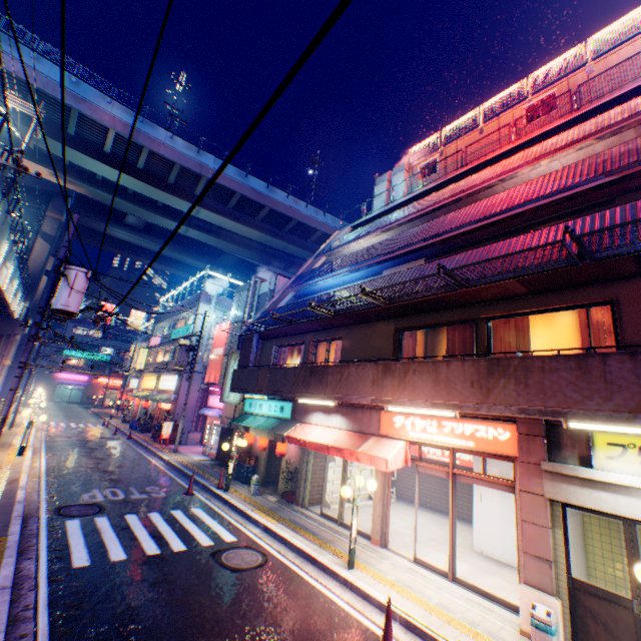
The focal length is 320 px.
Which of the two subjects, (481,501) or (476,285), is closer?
(476,285)

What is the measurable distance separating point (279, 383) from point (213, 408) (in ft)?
49.2

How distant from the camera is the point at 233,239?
41.8m

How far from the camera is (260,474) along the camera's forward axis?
15930 millimetres

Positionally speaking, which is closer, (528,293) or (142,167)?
(528,293)

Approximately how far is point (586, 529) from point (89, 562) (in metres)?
12.3

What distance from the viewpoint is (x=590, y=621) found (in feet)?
19.2

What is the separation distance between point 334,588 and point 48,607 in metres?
5.67

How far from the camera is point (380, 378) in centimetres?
958

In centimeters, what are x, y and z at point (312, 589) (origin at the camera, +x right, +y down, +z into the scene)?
(-18, 627, 747)

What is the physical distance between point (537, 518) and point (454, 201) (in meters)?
12.2

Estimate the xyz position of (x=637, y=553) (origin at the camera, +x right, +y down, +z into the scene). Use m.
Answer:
(5.59, 4.11, 5.65)

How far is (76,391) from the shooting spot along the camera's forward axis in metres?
64.1

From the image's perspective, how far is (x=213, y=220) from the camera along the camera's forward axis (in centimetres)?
3647

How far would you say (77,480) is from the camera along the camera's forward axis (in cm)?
1359

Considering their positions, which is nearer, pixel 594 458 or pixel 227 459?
pixel 594 458

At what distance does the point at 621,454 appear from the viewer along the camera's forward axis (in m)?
5.98

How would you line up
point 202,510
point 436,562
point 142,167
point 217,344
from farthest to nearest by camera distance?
point 142,167 → point 217,344 → point 202,510 → point 436,562

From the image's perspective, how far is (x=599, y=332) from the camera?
730cm

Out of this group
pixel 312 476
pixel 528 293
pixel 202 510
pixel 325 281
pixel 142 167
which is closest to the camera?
pixel 528 293

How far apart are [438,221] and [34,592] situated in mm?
15488

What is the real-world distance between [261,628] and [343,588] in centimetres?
241

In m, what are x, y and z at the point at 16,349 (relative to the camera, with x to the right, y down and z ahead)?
(-32.07, 3.01, 33.81)
